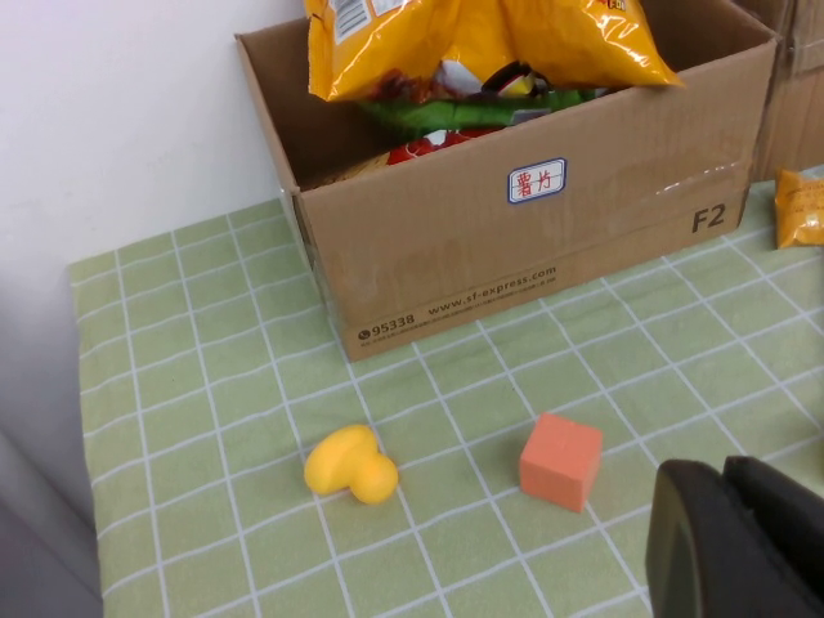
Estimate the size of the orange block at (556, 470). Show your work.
Actual size: about 4.7 cm
Edge pixels: (547, 500), (572, 423)
Size in pixels = sqrt((572 - 547)^2 + (500 - 423)^2) = 81 px
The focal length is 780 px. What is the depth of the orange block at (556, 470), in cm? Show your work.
Depth = focal length * actual size / size in pixels = 780 * 4.7 / 81 = 45.3 cm
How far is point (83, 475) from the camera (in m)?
0.830
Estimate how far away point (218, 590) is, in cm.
44.7
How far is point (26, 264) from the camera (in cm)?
65.1
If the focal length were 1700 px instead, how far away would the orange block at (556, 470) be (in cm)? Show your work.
Depth = focal length * actual size / size in pixels = 1700 * 4.7 / 81 = 98.6 cm
